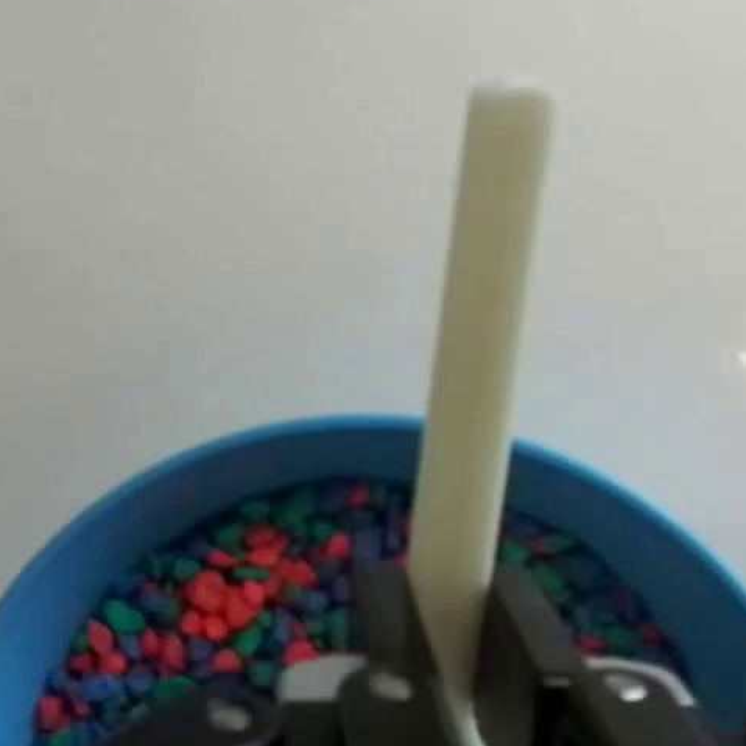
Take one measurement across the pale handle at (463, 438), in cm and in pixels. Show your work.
Physical size ≈ 1.2 cm
Opposite edges: (422, 436), (512, 442)
Size in the image = sqrt((512 - 422)^2 + (442 - 436)^2) = 90 px
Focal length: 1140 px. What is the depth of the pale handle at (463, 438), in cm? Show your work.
Depth = focal length * physical size / size in the image = 1140 * 1.2 / 90 = 15.2 cm
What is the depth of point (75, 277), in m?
0.282
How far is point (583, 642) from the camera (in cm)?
23.4
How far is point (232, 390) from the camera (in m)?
0.278
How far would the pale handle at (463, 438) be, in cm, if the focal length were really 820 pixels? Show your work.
Depth = focal length * physical size / size in the image = 820 * 1.2 / 90 = 10.9 cm
